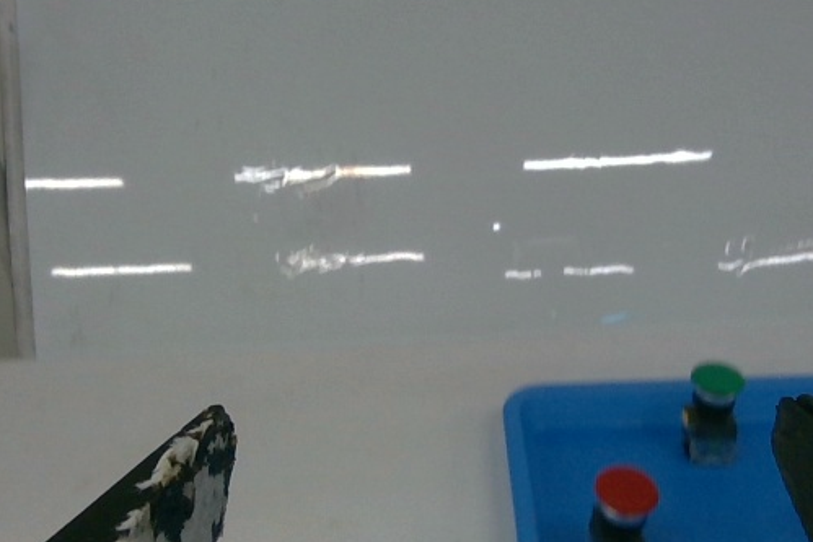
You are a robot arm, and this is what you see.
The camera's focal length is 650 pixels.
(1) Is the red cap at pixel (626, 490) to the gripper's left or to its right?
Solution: right
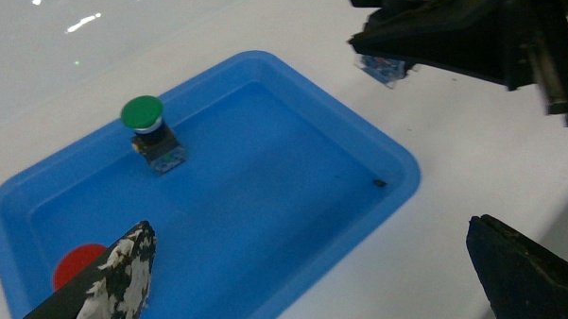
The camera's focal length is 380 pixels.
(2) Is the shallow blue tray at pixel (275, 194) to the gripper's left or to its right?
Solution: left
